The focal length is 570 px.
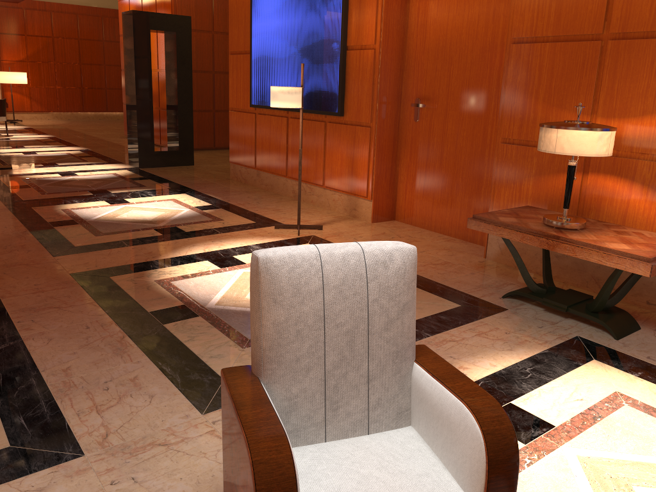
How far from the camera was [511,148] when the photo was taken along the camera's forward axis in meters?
4.71

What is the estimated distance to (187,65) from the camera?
9585 mm

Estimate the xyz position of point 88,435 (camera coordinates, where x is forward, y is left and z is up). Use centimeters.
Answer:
(238, 100, -89)

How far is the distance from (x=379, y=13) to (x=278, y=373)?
15.9 ft

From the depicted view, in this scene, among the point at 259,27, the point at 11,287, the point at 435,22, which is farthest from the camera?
the point at 259,27

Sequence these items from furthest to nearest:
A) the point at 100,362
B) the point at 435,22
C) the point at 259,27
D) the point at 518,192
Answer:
the point at 259,27 > the point at 435,22 > the point at 518,192 > the point at 100,362

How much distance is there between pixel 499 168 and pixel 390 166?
5.37 ft

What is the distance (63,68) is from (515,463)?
20539mm

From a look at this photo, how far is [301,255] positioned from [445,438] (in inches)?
27.4

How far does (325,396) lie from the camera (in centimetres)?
177

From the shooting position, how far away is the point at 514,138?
4678mm

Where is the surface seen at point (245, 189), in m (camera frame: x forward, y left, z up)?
(7.93, 1.15, 0.47)

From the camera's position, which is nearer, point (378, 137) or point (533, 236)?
point (533, 236)

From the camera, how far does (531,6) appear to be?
4421 mm

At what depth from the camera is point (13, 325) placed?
11.1 feet

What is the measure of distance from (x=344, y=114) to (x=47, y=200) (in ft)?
12.2

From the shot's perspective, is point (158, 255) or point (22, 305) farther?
point (158, 255)

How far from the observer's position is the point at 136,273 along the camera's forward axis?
4.36 metres

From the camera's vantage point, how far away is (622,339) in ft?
11.5

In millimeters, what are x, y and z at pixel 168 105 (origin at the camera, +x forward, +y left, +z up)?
(9955, 2803, 2068)

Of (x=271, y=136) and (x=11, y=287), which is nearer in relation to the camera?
(x=11, y=287)

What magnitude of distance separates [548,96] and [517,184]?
74cm

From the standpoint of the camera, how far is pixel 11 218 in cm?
588
